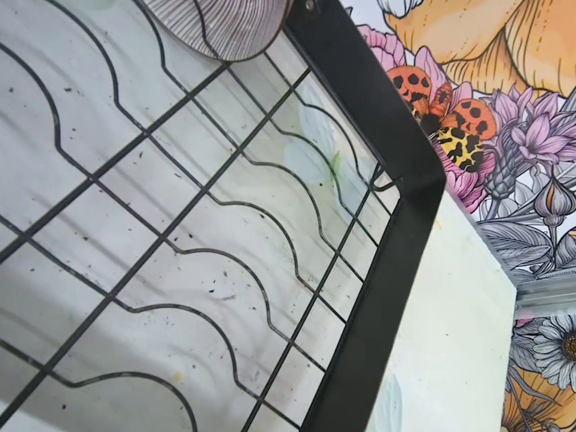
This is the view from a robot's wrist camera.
Which lies at the greater depth: the spot at pixel (260, 134) or the spot at pixel (24, 307)?
Answer:
The spot at pixel (260, 134)
The spot at pixel (156, 121) — depth?
Answer:
About 222 millimeters
Depth to the spot at pixel (129, 94), please.
Answer:
About 219 millimeters
The spot at pixel (129, 94) and the spot at pixel (260, 134): distance?
Answer:
About 74 millimeters
